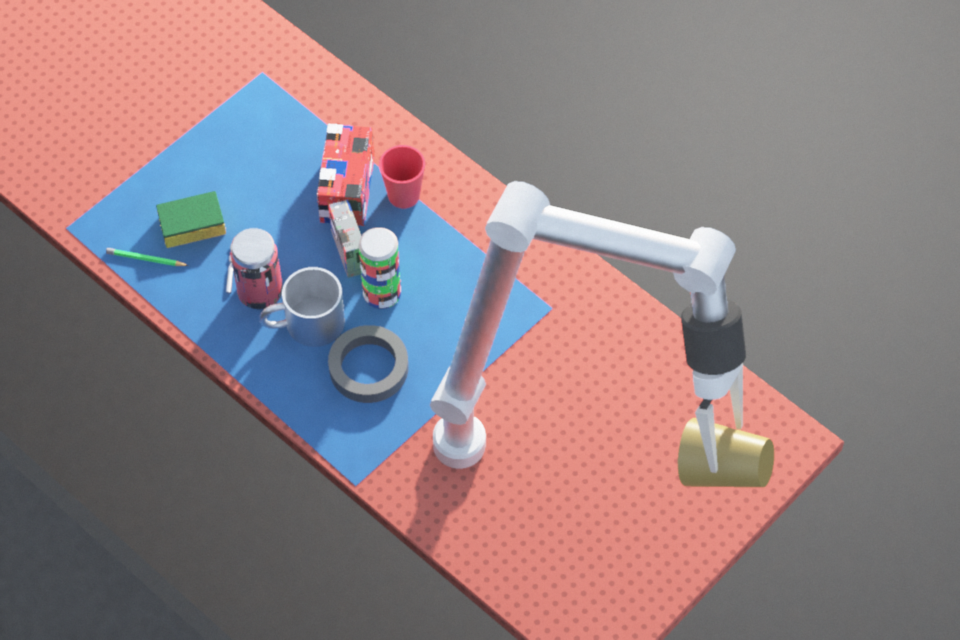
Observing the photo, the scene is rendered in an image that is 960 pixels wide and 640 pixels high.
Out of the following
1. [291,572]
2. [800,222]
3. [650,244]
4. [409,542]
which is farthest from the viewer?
[800,222]

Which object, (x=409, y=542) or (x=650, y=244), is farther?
(x=409, y=542)

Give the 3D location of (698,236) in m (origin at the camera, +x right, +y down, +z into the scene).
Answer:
(0.250, -0.096, 2.644)

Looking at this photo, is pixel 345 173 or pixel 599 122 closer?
pixel 345 173

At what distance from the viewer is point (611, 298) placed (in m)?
3.23

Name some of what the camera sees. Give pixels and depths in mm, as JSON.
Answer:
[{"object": "cup", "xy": [402, 174], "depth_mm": 3313}, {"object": "can", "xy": [380, 268], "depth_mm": 3126}]

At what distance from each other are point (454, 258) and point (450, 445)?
31.8cm

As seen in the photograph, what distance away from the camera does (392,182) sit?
3.24 m

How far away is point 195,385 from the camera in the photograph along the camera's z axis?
4.16m

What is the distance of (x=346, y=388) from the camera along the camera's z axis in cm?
313.1

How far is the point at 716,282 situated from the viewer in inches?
103.34

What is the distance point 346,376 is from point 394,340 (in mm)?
85

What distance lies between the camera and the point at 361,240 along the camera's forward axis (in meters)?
3.12

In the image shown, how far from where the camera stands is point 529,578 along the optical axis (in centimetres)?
301.4

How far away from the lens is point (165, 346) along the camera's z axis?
4198 millimetres

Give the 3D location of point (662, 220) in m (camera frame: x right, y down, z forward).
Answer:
(0.342, -0.187, 4.331)

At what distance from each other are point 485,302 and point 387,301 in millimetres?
507

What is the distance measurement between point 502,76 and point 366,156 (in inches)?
50.27
